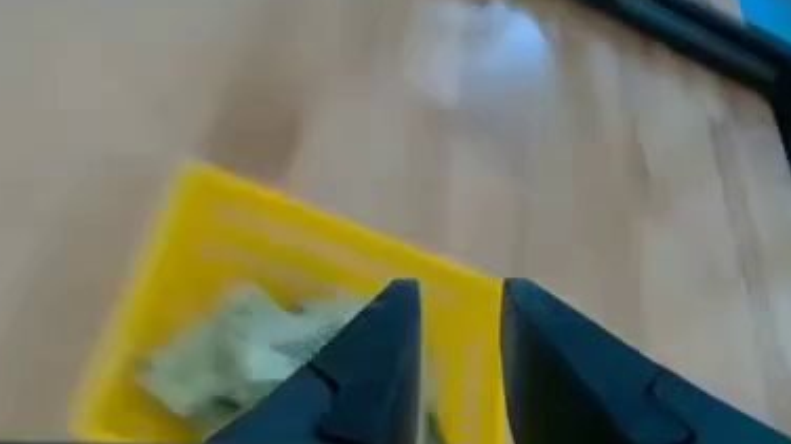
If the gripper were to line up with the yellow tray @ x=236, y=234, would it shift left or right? left
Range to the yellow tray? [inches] 11.6
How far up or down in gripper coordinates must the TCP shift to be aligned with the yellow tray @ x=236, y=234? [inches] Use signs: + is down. 2.5
